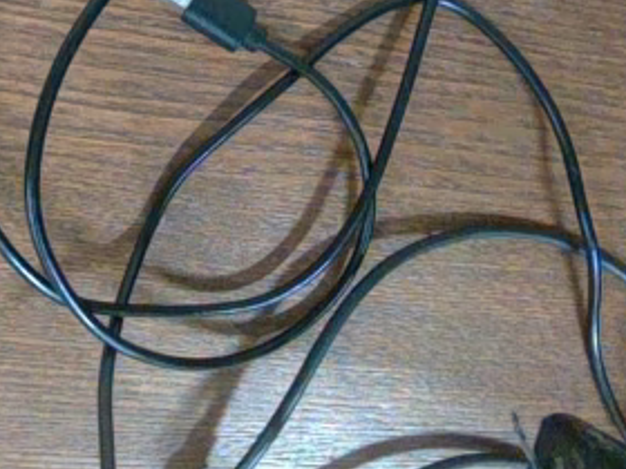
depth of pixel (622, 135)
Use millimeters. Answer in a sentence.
The depth of pixel (622, 135) is 249 mm.
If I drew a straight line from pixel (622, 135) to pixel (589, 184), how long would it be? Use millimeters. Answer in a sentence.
Pixel (622, 135) and pixel (589, 184) are 19 mm apart.
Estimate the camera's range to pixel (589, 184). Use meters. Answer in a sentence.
Pixel (589, 184) is at a depth of 0.247 m.
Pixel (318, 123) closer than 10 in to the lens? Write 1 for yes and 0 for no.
1
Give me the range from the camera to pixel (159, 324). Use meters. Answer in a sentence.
Along the camera's viewing axis, pixel (159, 324) is 0.205 m out.
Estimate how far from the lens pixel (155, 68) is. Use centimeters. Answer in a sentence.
Pixel (155, 68) sits 19.5 cm from the camera.
